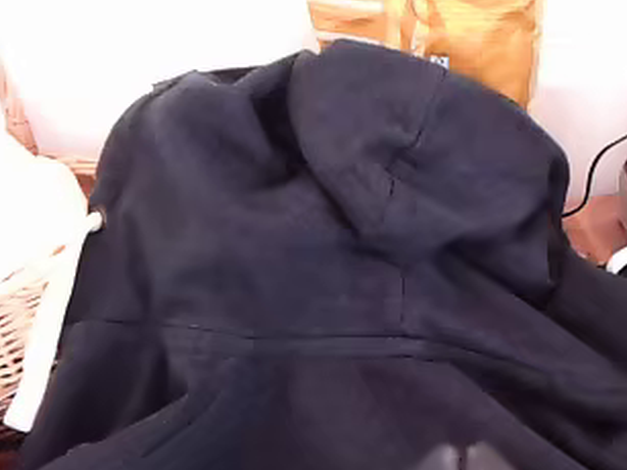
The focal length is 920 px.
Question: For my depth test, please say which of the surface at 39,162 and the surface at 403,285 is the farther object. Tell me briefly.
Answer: The surface at 39,162 is farther.

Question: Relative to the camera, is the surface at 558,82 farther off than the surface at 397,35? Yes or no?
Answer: Yes.

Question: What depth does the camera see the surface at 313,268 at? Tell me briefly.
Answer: Roughly 51.5 cm.

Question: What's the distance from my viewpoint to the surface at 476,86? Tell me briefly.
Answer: Close to 54.9 cm.

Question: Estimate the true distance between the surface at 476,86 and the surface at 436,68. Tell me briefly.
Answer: Approximately 2.8 cm.

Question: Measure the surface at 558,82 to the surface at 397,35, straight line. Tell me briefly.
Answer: They're about 15.9 cm apart.

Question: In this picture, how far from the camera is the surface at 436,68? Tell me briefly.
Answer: It's roughly 54.4 cm from the lens.

